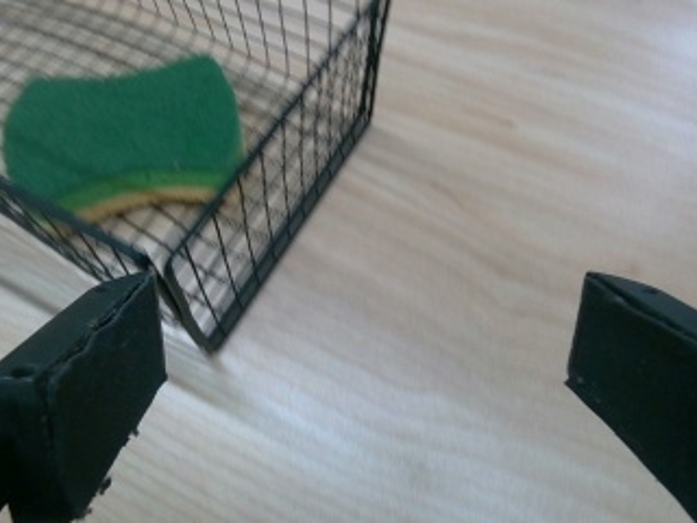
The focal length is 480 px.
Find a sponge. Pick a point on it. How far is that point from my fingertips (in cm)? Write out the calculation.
Where the fingertips would meet: at (363, 288), depth ~ 11.2 cm
Sponge: at (123, 142), depth ~ 20.3 cm
Ahead = object depth - fingertip depth = 20.3 - 11.2 = 9.1 cm
Right of the fingertips ~ -9.6 cm
Down from the fingertips ~ -5.7 cm
Straight-line distance = sqrt(ahead**2 + right**2 + down**2) = sqrt(9.1**2 + (-9.6)**2 + (-5.7)**2) = 14.4 cm
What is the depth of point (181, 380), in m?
0.182
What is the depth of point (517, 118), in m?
0.254
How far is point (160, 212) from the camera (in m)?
0.217
